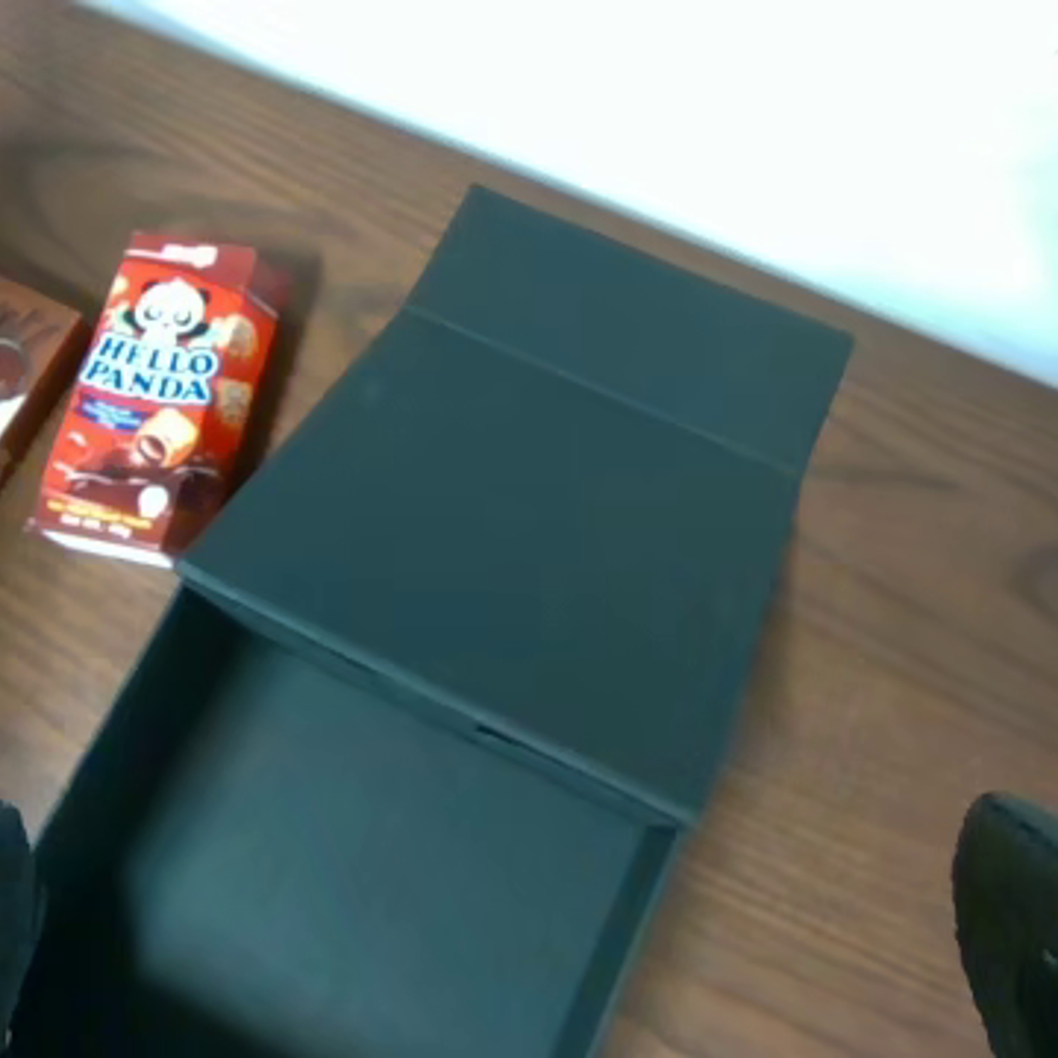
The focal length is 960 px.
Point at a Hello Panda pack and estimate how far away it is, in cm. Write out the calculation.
Position in the image: (139, 471)
Edges: (115, 553), (206, 246)
Span in the image = √((206 - 115)² + (553 - 246)²) = 320 px
Physical span ≈ 14.2 cm
Depth = focal length · physical span / span in the image = 960 · 14.2 / 320 = 42.6 cm
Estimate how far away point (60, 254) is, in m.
0.472
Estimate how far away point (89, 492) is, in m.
0.392
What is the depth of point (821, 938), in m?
0.375
